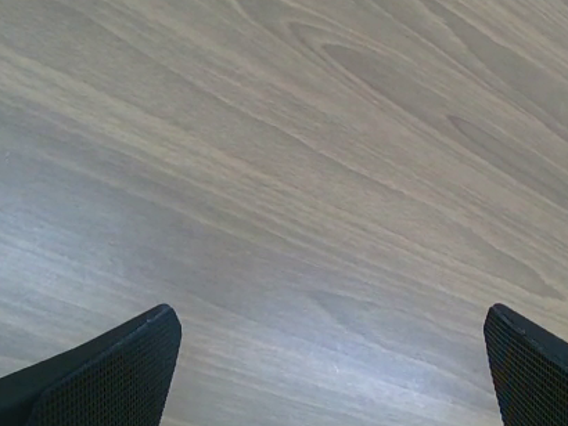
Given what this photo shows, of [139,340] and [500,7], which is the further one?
[500,7]

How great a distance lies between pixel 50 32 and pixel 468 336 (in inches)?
11.04

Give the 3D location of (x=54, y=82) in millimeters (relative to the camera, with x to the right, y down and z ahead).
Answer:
(-106, -61, 273)

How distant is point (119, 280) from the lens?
26.1cm

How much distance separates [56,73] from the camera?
0.274 meters

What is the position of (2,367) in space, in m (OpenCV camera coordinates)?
(-0.117, 0.065, 0.237)

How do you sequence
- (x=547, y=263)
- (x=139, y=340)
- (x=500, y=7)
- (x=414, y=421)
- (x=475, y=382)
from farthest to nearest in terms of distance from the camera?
1. (x=500, y=7)
2. (x=547, y=263)
3. (x=475, y=382)
4. (x=414, y=421)
5. (x=139, y=340)

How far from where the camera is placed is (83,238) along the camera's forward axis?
260 mm

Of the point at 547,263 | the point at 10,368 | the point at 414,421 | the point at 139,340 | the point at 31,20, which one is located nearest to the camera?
the point at 139,340

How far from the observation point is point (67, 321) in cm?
24.9

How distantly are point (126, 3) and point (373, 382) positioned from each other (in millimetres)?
238

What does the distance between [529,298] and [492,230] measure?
0.175ft

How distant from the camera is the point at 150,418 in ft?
0.430

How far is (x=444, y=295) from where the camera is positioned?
0.323 meters

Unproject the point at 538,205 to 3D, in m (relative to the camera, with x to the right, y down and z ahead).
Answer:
(0.181, -0.006, 0.369)

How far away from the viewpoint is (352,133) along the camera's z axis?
32.6cm

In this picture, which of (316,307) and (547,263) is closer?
(316,307)

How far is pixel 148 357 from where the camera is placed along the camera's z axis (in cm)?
13.2

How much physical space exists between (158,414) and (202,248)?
0.478 ft

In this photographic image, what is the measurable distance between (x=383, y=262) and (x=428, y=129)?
97mm

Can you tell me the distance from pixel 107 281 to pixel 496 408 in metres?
0.239

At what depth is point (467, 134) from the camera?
1.178ft

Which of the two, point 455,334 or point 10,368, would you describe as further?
point 455,334
